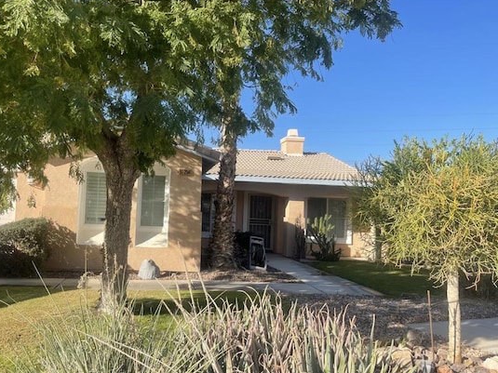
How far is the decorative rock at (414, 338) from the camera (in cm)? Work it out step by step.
Edge pixels: (413, 328), (413, 347)
Real span ≈ 25.9 cm
Span in the image = 347 − 328 = 19 px
Focal length ≈ 460 px
Depth = focal length × real span ÷ span in the image = 460 × 25.9 ÷ 19 = 627.1 cm
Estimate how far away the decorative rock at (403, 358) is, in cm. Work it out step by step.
Edge pixels: (391, 357), (412, 357)
Real span ≈ 23.7 cm
Span in the image = 412 − 391 = 21 px
Depth = focal length × real span ÷ span in the image = 460 × 23.7 ÷ 21 = 519.1 cm
